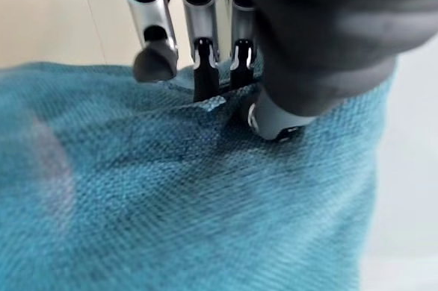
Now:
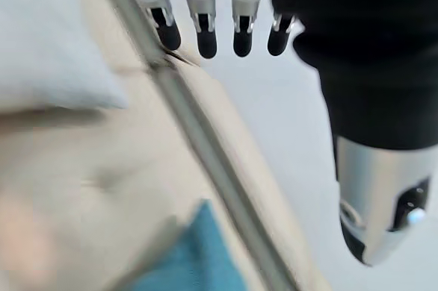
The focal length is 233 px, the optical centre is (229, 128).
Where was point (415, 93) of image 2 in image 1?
on the gripper
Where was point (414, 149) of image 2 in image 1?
on the gripper
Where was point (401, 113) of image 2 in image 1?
on the gripper
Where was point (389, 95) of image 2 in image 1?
on the gripper
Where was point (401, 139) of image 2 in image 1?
on the gripper
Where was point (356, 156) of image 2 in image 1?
moved
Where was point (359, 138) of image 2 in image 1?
on the gripper
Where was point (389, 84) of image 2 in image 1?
on the gripper
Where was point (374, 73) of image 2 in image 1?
on the gripper
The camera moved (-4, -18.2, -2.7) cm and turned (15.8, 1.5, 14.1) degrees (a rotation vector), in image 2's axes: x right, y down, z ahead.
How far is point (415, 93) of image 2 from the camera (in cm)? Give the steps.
Same point in image 1: it moves with the camera, so can't triangulate
Estimated depth ≈ 6.4 cm
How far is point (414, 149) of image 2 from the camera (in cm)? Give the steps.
Same point in image 1: it moves with the camera, so can't triangulate
Estimated depth ≈ 7.7 cm
